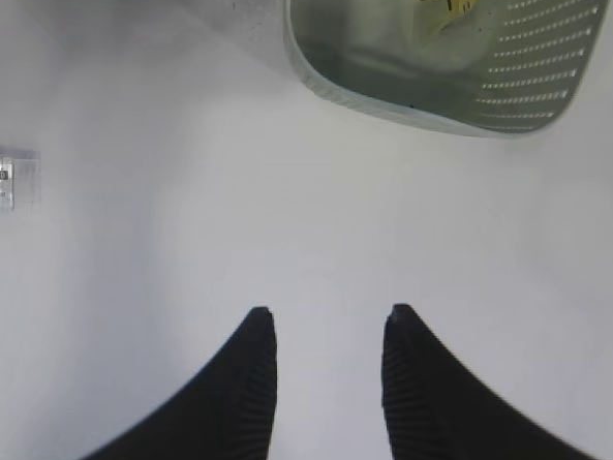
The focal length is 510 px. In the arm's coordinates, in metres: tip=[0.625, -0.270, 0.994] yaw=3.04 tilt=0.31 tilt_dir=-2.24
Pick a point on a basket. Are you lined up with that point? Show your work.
Basket: at (538, 78)
Where the gripper would land: (266, 202)
Gap right in the image ≈ 0.150 m
Gap up in the image ≈ 0.075 m
Image right, in the arm's axes = (cos(yaw), sin(yaw)) = (cos(3.04), sin(3.04)) = (-0.995, 0.101)
Image up, in the arm's axes = (-sin(yaw), cos(yaw)) = (-0.101, -0.995)
Move = gap right × image right + gap up × image up = 0.150 × (-0.995, 0.101) + 0.075 × (-0.101, -0.995) = (-0.157, -0.059) m
Goal = tip + move = (0.625, -0.270) + (-0.157, -0.059) = (0.468, -0.329) m
Length of the move = √((-0.157)² + (-0.059)²) = 0.168 m
Lined up (within 0.02 m)? 0.168 ≥ 0.02, so no
